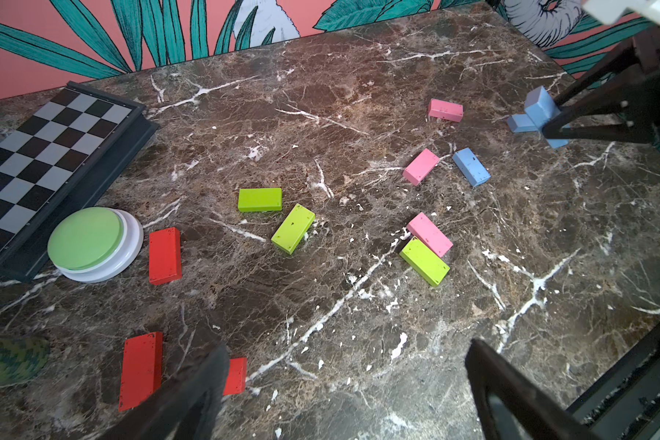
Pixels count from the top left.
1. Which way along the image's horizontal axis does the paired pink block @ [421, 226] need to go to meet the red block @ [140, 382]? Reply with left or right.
left
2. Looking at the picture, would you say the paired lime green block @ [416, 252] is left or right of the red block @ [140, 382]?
right
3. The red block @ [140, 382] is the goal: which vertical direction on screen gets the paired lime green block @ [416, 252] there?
down
